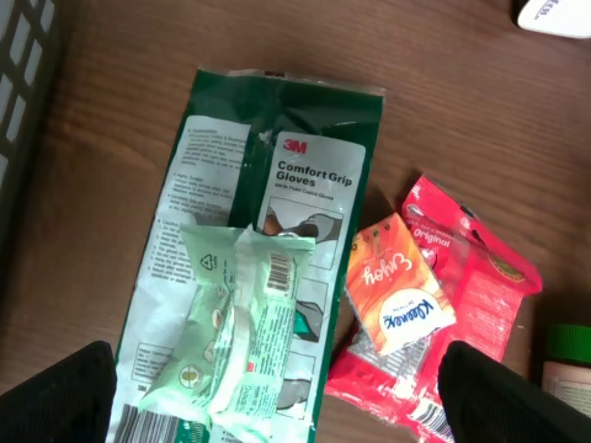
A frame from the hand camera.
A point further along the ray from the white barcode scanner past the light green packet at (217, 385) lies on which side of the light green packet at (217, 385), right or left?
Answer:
Left.
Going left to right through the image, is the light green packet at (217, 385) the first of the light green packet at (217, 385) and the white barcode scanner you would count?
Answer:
Yes.
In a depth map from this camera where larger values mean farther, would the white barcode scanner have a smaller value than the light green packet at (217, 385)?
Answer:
No.
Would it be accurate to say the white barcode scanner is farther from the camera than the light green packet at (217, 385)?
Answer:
Yes.
